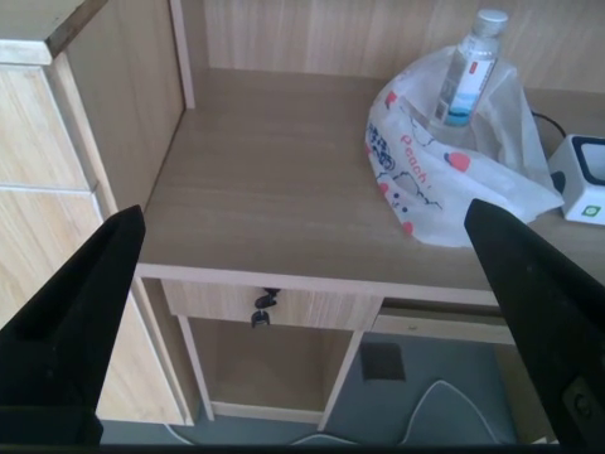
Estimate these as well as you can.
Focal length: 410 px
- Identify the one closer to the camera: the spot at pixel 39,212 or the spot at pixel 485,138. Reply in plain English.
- Pretty sure it's the spot at pixel 39,212.
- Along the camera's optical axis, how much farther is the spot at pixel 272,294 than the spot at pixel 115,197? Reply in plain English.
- 8.7 cm behind.
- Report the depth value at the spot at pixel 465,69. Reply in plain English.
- Roughly 56.3 cm.
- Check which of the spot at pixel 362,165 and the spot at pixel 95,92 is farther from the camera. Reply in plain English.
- The spot at pixel 362,165 is more distant.
